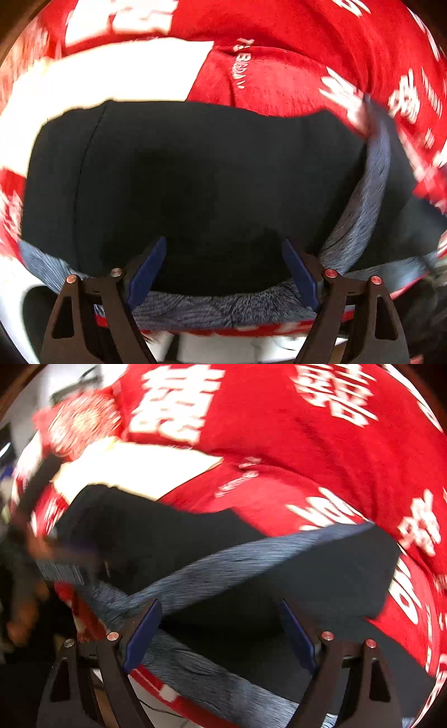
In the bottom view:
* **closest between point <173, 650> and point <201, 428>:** Point <173, 650>.
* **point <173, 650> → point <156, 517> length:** 7.0 in.
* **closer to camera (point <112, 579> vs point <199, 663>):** Point <199, 663>.
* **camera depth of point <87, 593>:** 6.7 in.
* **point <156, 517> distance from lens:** 9.2 in.
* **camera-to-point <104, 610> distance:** 6.4 in.
